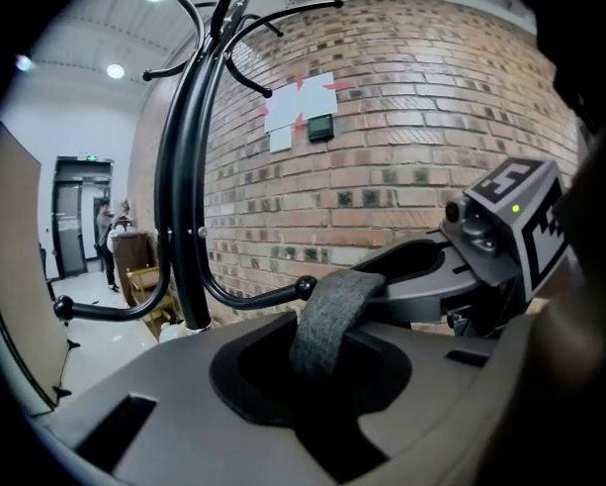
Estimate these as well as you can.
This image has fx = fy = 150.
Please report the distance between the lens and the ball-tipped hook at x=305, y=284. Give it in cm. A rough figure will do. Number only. 12
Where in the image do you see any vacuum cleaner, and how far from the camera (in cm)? not in frame
